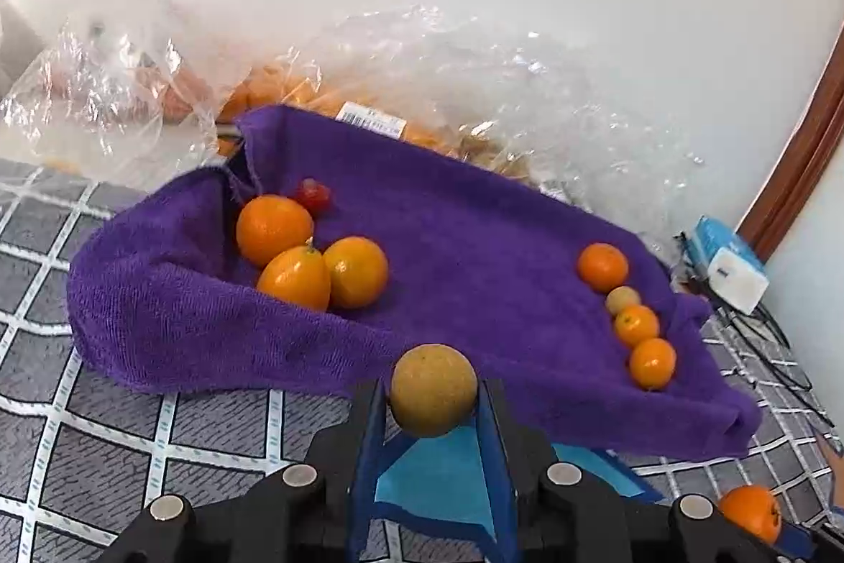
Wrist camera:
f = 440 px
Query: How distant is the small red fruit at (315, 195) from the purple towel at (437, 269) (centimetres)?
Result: Approximately 8.5 cm.
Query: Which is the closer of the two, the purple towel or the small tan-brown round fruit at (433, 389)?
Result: The nearer one is the small tan-brown round fruit.
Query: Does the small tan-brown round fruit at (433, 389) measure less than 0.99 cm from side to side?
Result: No
